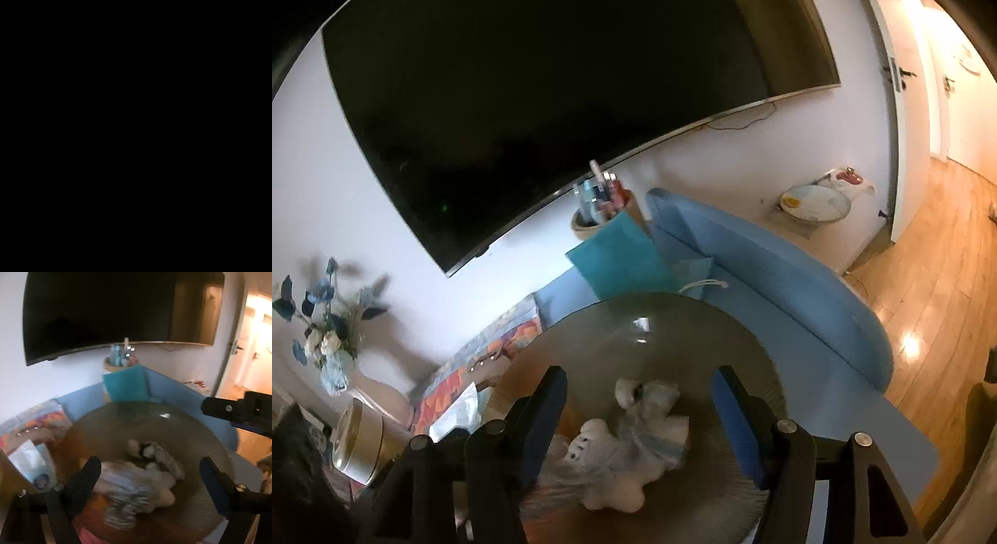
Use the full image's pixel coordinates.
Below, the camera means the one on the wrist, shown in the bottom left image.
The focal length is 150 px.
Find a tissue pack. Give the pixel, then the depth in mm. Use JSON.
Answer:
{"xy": [32, 461], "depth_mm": 169}

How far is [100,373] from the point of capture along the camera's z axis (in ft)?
1.643

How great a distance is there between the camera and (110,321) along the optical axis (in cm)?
32.1

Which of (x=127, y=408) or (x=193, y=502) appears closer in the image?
(x=193, y=502)

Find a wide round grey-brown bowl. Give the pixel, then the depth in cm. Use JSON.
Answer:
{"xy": [126, 417], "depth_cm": 29.6}

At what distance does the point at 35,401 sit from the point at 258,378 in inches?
160.00

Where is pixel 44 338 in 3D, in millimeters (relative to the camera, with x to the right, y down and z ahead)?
(-197, -150, 236)

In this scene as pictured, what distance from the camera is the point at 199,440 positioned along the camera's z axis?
0.265 m

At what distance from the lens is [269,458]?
2.750ft

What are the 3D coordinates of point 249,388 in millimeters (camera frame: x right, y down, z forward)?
(2917, -572, 2897)

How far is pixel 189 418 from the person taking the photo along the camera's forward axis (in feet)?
0.965

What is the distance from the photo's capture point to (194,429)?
0.281 meters

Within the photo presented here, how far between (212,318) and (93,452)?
899 mm

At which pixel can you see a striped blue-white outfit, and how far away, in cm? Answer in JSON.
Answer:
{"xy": [131, 487], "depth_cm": 17.6}

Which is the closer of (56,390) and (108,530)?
(108,530)

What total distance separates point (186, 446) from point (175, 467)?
0.192ft

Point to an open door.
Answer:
(265,349)

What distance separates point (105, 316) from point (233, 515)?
40.2cm

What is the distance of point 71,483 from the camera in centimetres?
7.1

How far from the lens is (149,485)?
18.5cm

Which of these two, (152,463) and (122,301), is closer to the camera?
(152,463)

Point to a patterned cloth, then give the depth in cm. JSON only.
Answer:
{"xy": [40, 419], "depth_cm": 32.5}
